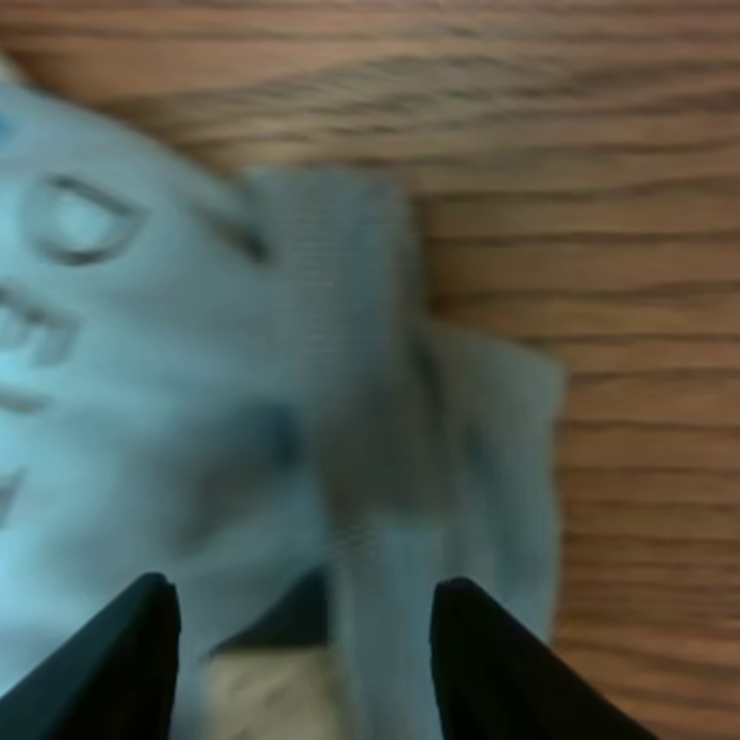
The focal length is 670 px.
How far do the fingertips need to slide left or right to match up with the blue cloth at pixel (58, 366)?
About 36 mm to the left, I think.
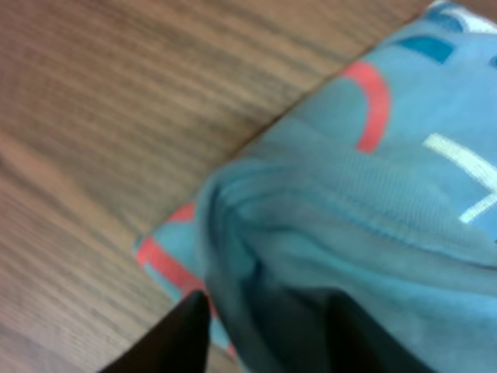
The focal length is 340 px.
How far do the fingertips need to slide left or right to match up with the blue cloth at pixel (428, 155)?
About 54 mm to the right, I think.
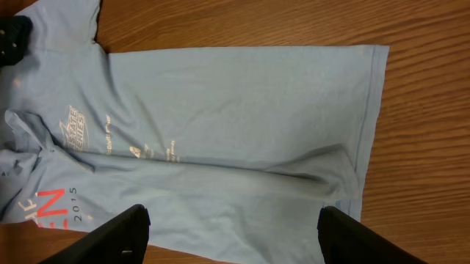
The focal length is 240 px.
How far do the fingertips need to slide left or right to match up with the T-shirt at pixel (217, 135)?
About 23 mm to the left, I think.
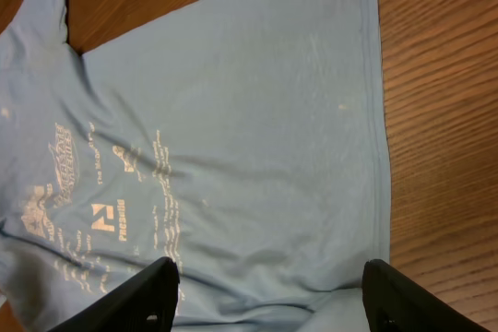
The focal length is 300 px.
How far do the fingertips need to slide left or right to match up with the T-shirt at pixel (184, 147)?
About 102 mm to the left, I think.
